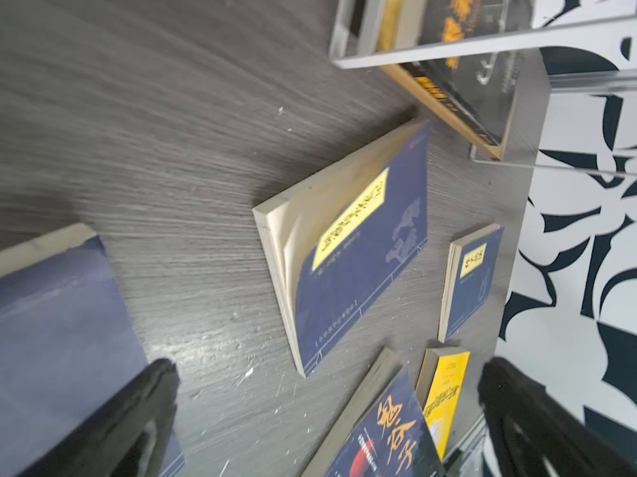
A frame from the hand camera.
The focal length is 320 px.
Input: In pixel coordinates with the origin at the top-left and y increasing downward, which has the smaller y value: the yellow cartoon book at (443,369) or the yellow title label at (370,199)?
Output: the yellow title label
Input: With a depth crop keeping only points farther than some threshold, which of the yellow title label at (370,199) or the yellow cartoon book at (443,369) could be kept while the other is removed?
Output: the yellow cartoon book
Input: Scanning this photo from top to bottom, which of the yellow cartoon book at (443,369) or the yellow title label at (370,199) do you reach last?
Output: the yellow cartoon book
